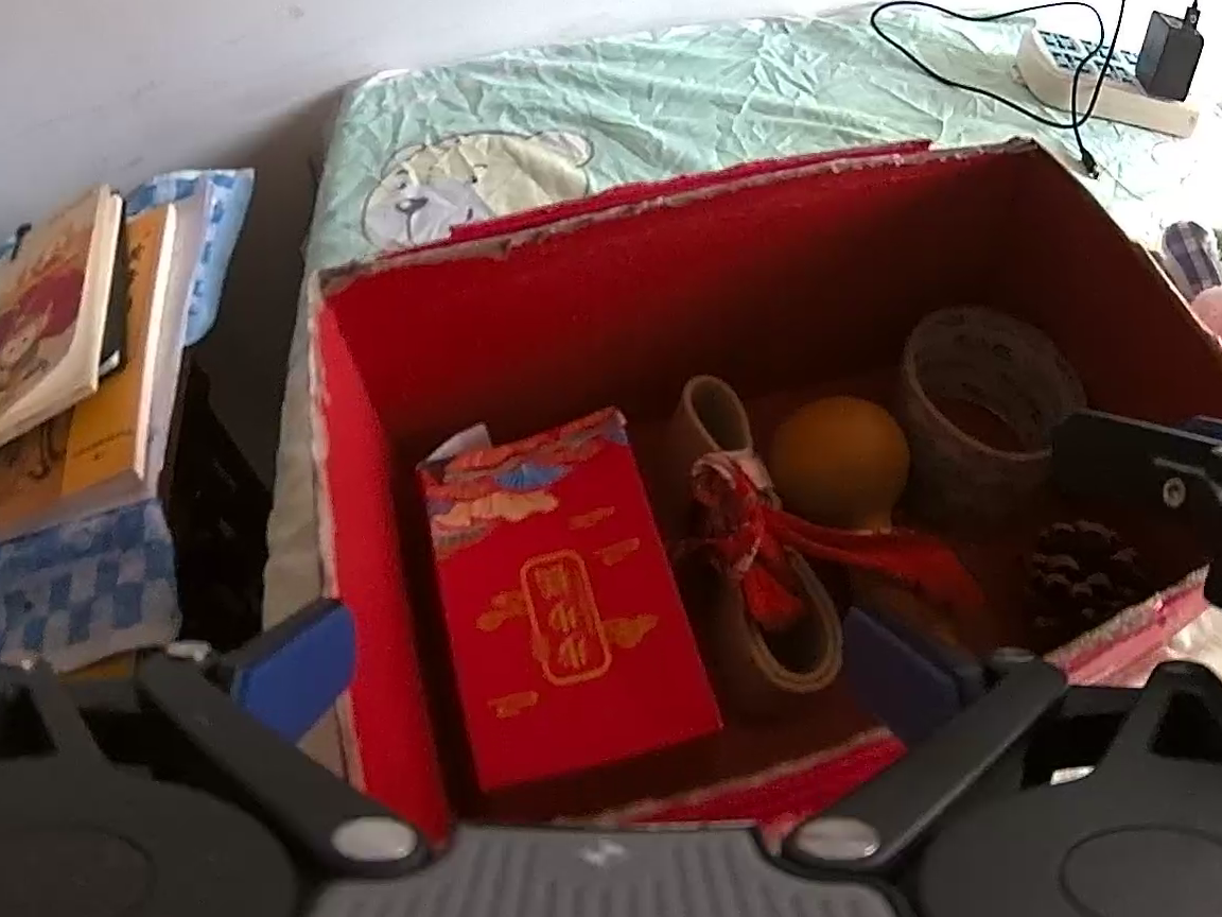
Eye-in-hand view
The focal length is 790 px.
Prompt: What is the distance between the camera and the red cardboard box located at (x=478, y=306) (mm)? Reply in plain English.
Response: Looking through the camera, the red cardboard box located at (x=478, y=306) is about 280mm away.

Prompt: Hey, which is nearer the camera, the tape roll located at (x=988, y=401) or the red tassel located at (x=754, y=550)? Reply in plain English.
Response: In the comparison between the tape roll located at (x=988, y=401) and the red tassel located at (x=754, y=550), the closer to the camera is the red tassel.

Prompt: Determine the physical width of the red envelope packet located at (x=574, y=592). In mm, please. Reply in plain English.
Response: The estimated width of the red envelope packet located at (x=574, y=592) is 80mm.

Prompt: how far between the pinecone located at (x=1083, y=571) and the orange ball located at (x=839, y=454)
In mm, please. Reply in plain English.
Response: The straight-line distance between the pinecone located at (x=1083, y=571) and the orange ball located at (x=839, y=454) is 109mm.

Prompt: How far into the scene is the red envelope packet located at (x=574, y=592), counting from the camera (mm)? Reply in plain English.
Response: From where the picture was taken, the red envelope packet located at (x=574, y=592) is about 269mm away.

